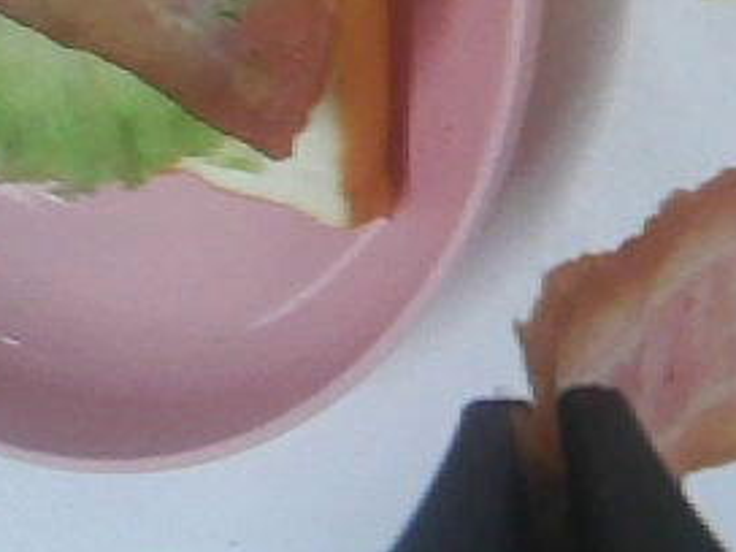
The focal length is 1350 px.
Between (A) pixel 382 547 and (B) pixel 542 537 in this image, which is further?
(A) pixel 382 547

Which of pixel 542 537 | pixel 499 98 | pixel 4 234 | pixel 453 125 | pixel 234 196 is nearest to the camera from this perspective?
pixel 542 537

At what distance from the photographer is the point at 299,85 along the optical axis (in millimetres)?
242

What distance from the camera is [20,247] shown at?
0.318 meters

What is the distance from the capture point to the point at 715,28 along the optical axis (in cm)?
24.8

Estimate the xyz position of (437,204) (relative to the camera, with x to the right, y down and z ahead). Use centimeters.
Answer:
(1.3, -1.4, 26.2)

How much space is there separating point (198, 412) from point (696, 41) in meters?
0.127

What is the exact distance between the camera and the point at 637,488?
0.099 metres

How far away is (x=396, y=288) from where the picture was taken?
26.3 centimetres

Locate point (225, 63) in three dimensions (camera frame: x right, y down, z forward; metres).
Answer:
(-0.026, -0.039, 0.251)

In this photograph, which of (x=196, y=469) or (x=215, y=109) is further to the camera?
(x=196, y=469)

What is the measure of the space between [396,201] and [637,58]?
0.056m

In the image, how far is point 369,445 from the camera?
0.301 meters

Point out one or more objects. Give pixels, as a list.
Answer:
- held bacon strip (729,315)

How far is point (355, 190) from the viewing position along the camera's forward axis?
0.263 metres

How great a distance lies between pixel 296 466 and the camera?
1.015 ft

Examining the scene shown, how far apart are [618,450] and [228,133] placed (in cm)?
16.0

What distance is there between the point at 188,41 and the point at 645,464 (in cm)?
17.3
